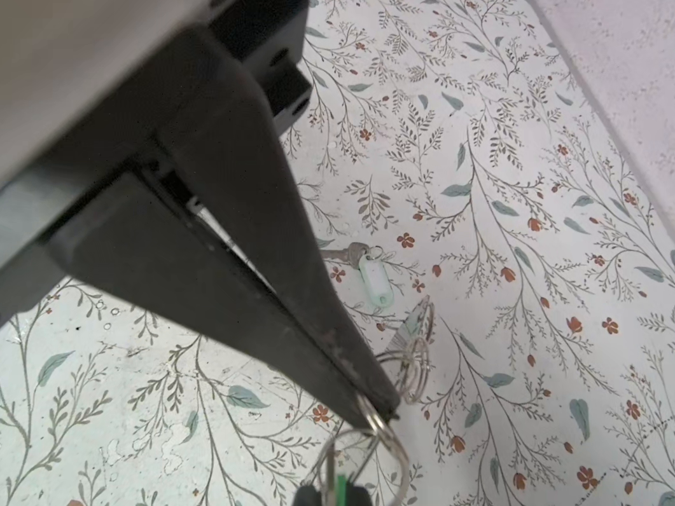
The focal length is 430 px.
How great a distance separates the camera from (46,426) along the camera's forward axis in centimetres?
28.1

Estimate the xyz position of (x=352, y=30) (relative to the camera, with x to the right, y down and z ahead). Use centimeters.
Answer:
(1.9, -26.4, 55.2)

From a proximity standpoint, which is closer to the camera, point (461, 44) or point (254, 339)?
point (254, 339)

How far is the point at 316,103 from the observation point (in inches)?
18.76

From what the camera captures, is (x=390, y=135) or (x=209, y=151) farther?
(x=390, y=135)

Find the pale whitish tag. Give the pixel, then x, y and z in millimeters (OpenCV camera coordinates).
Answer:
(371, 283), at (30, 26, 382)

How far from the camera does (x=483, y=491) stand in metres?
0.319

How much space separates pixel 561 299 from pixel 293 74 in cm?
38.1

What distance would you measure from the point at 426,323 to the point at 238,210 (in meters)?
0.309

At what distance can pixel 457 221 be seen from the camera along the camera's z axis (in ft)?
1.438

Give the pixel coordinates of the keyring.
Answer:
(407, 464)

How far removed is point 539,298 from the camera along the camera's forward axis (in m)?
0.412

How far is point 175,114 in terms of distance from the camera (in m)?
0.077

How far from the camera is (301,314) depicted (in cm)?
9.1

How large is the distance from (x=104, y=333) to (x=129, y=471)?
0.096m

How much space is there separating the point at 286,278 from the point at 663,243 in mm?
547

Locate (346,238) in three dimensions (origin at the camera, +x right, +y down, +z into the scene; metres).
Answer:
(0.008, -0.012, 0.399)

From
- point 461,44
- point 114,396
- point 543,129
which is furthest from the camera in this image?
point 461,44

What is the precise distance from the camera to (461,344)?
373 millimetres
